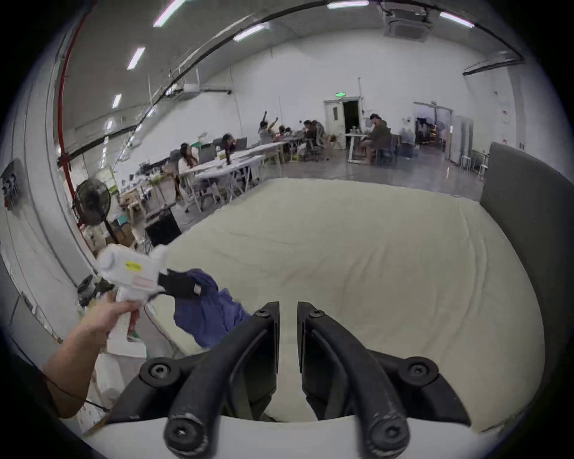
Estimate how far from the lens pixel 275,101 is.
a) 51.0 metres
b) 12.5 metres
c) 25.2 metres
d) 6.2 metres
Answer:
d) 6.2 metres
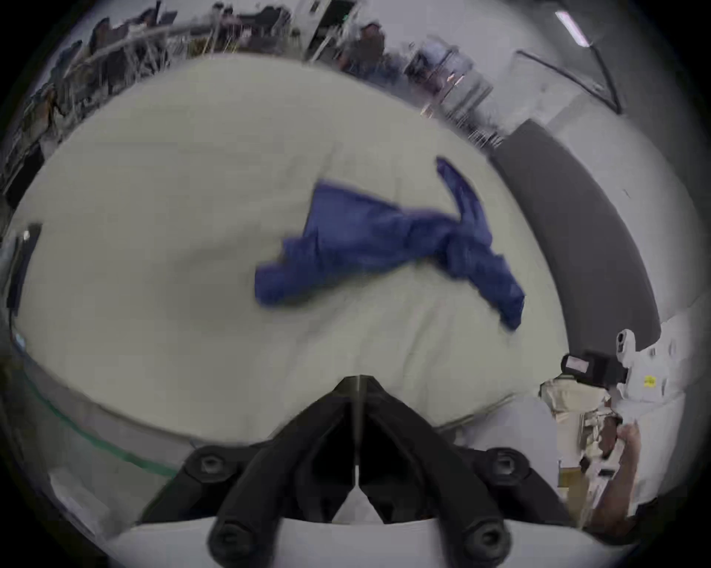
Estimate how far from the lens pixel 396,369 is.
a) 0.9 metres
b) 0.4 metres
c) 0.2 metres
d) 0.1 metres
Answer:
c) 0.2 metres
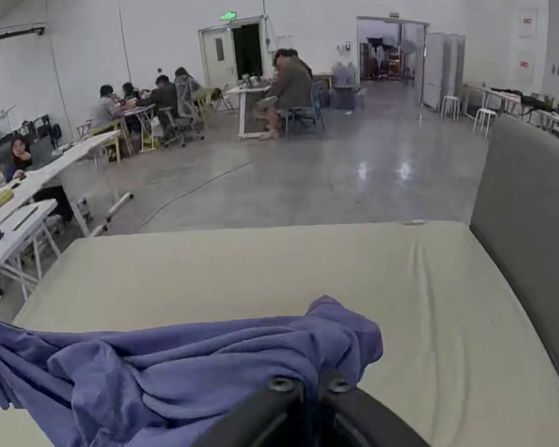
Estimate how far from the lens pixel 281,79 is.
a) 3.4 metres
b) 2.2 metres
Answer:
a) 3.4 metres
